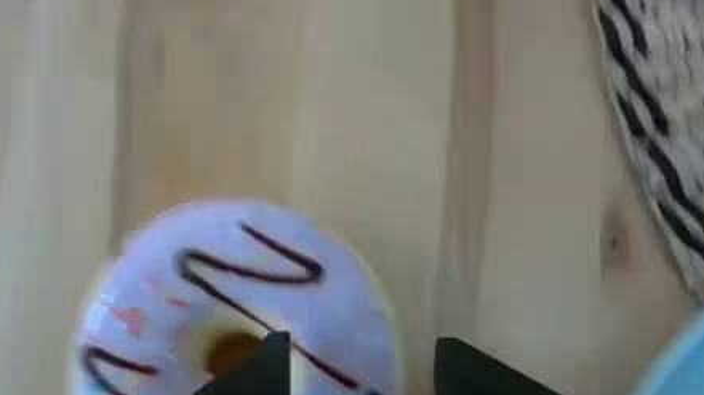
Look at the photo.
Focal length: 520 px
What lateral correction lines the TCP up with the lilac-white frosted donut at column 208, row 317? A rough figure will do. Answer in a sentence.
With respect to the gripper tips, the lateral displacement of the lilac-white frosted donut at column 208, row 317 is 0.04 m to the left.
